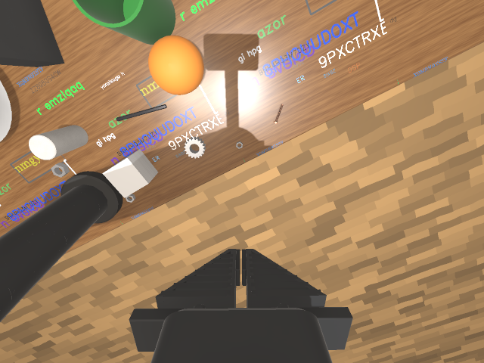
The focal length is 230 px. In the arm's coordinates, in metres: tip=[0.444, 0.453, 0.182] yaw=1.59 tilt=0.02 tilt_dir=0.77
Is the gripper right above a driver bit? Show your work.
Driver bit: at (141, 113)
Spot straight below the gripper: (238, 150)
Offset right in the image ≈ -0.141 m
Offset up in the image ≈ 0.059 m
Image right, in the arm's axes = (cos(yaw), sin(yaw)) = (cos(1.59), sin(1.59)) = (-0.019, 1.000)
Image up, in the arm's axes = (-sin(yaw), cos(yaw)) = (-1.000, -0.019)
Move = offset right · image right + offset up · image up = -0.141 · (-0.019, 1.000) + 0.059 · (-1.000, -0.019) = (-0.056, -0.142) m
Target = tip + move = (0.444, 0.453) + (-0.056, -0.142) = (0.388, 0.311) m
Distance to move = √((-0.056)² + (-0.142)²) = 0.153 m
Lined up (within 0.02 m)? 0.153 ≥ 0.02, so no
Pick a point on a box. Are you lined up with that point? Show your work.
Box: at (26, 35)
Spot straight below the gripper: (238, 150)
Offset right in the image ≈ -0.238 m
Offset up in the image ≈ 0.150 m
Image right, in the arm's axes = (cos(yaw), sin(yaw)) = (cos(1.59), sin(1.59)) = (-0.019, 1.000)
Image up, in the arm's axes = (-sin(yaw), cos(yaw)) = (-1.000, -0.019)
Move = offset right · image right + offset up · image up = -0.238 · (-0.019, 1.000) + 0.150 · (-1.000, -0.019) = (-0.145, -0.241) m
Target = tip + move = (0.444, 0.453) + (-0.145, -0.241) = (0.299, 0.212) m
Distance to move = √((-0.145)² + (-0.241)²) = 0.281 m
Lined up (within 0.02 m)? 0.281 ≥ 0.02, so no
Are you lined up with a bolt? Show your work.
Bolt: at (278, 115)
Spot straight below the gripper: (238, 150)
Offset right in the image ≈ 0.060 m
Offset up in the image ≈ 0.054 m
Image right, in the arm's axes = (cos(yaw), sin(yaw)) = (cos(1.59), sin(1.59)) = (-0.019, 1.000)
Image up, in the arm's axes = (-sin(yaw), cos(yaw)) = (-1.000, -0.019)
Move = offset right · image right + offset up · image up = 0.060 · (-0.019, 1.000) + 0.054 · (-1.000, -0.019) = (-0.055, 0.059) m
Target = tip + move = (0.444, 0.453) + (-0.055, 0.059) = (0.389, 0.512) m
Distance to move = √((-0.055)² + 0.059²) = 0.081 m
Lined up (within 0.02 m)? 0.081 ≥ 0.02, so no
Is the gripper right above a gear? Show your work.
Gear: at (193, 152)
Spot straight below the gripper: (238, 150)
Offset right in the image ≈ -0.070 m
Offset up in the image ≈ 0.000 m
Image right, in the arm's axes = (cos(yaw), sin(yaw)) = (cos(1.59), sin(1.59)) = (-0.019, 1.000)
Image up, in the arm's axes = (-sin(yaw), cos(yaw)) = (-1.000, -0.019)
Move = offset right · image right + offset up · image up = -0.070 · (-0.019, 1.000) + 0.000 · (-1.000, -0.019) = (0.001, -0.070) m
Target = tip + move = (0.444, 0.453) + (0.001, -0.070) = (0.445, 0.383) m
Distance to move = √(0.001² + (-0.070)²) = 0.070 m
Lined up (within 0.02 m)? 0.070 ≥ 0.02, so no
